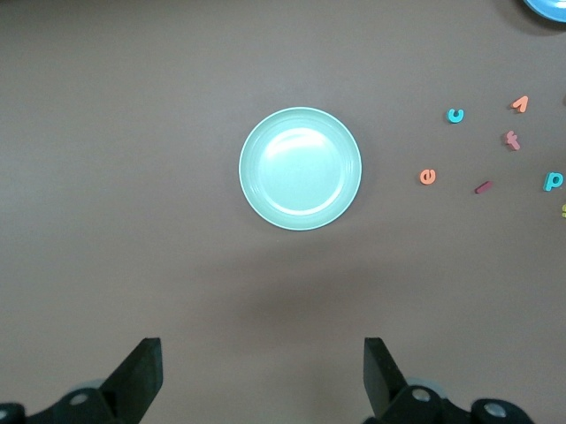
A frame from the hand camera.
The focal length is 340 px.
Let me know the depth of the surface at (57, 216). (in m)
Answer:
approx. 0.592 metres
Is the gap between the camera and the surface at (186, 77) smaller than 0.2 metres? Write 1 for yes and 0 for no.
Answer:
0
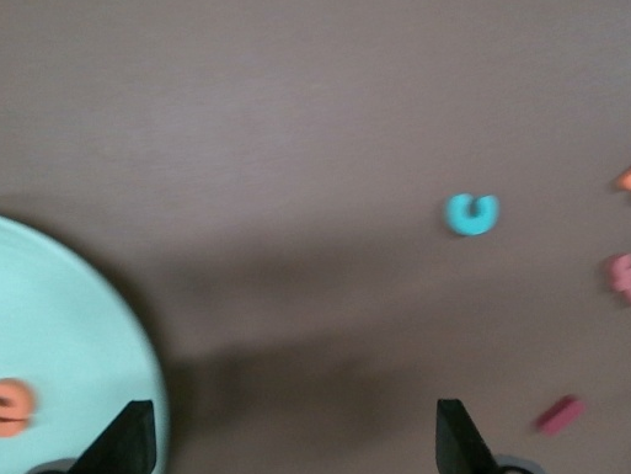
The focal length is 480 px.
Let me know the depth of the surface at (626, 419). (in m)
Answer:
approx. 0.280 metres
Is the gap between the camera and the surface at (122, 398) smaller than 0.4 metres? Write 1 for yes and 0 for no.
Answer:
1
